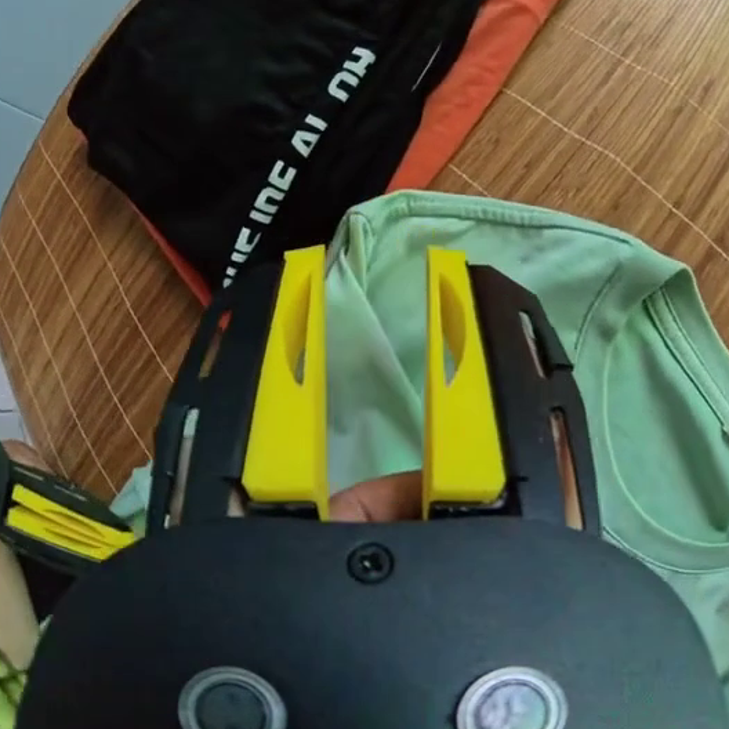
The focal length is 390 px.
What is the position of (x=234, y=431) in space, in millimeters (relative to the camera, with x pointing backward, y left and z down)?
(-74, 25, 14)

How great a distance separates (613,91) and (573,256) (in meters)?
0.122

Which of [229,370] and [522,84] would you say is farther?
[522,84]

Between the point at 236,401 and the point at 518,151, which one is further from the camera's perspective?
the point at 518,151

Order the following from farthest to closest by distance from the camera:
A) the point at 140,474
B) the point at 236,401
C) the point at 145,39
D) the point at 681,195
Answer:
the point at 140,474 > the point at 145,39 > the point at 681,195 > the point at 236,401

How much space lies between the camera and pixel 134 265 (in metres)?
0.309

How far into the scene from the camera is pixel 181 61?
20.7cm

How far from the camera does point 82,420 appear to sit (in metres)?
0.361

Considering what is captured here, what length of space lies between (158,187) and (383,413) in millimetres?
231

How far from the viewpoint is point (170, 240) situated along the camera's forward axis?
259 mm

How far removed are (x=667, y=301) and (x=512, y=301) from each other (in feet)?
0.487

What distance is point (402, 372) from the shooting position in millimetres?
223

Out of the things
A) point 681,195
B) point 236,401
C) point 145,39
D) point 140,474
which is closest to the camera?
point 236,401

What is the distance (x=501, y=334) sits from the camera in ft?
0.279

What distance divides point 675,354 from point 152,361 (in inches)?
14.74

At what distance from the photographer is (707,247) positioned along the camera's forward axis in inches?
6.38

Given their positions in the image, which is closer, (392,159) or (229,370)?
(229,370)

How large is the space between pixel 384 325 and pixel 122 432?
0.276m

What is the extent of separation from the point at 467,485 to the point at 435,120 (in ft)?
0.718

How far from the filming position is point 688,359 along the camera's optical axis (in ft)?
0.553

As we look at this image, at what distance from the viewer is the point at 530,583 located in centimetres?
4.9

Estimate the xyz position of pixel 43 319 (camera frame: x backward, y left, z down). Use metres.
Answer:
(-0.385, 0.399, -0.032)

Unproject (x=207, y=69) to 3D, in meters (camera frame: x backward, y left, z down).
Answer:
(-0.202, 0.114, -0.197)
